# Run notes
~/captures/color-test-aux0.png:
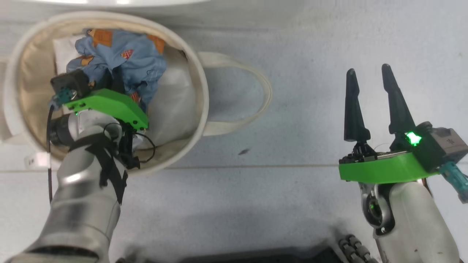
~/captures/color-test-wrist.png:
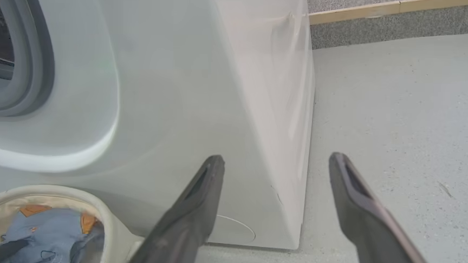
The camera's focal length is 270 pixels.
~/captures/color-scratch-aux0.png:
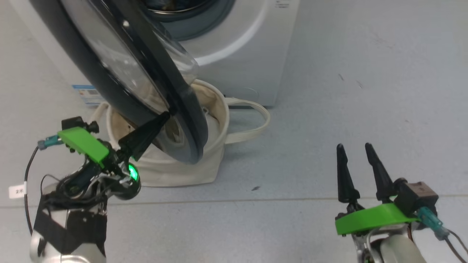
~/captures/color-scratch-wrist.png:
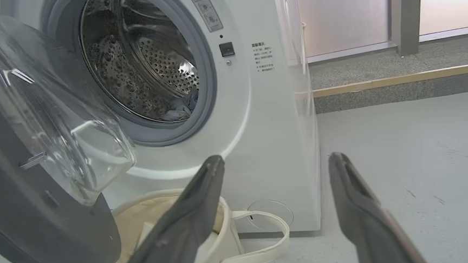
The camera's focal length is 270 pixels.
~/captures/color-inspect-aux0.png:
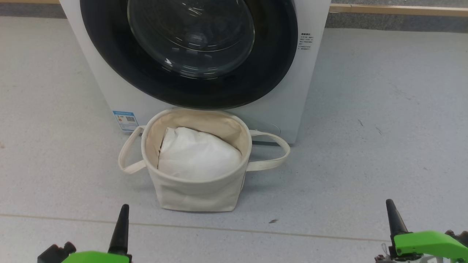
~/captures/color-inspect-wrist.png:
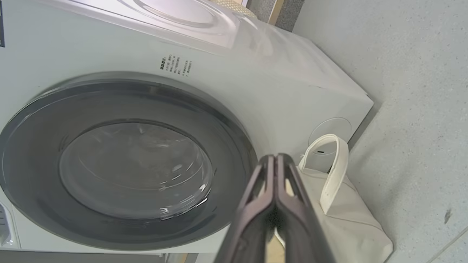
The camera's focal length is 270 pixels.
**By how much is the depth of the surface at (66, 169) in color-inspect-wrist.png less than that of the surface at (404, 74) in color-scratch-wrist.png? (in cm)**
41 centimetres

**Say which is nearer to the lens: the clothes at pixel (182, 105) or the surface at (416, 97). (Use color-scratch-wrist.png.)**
The clothes at pixel (182, 105)

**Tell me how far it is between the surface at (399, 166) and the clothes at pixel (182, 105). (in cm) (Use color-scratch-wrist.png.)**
Approximately 66 centimetres

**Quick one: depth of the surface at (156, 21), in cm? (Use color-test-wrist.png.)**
Approximately 17 centimetres

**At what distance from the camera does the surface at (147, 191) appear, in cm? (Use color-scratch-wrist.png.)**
Approximately 68 centimetres

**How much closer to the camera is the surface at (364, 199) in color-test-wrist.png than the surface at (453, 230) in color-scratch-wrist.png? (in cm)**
45 centimetres

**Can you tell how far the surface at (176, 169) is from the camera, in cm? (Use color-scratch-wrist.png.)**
Approximately 64 centimetres

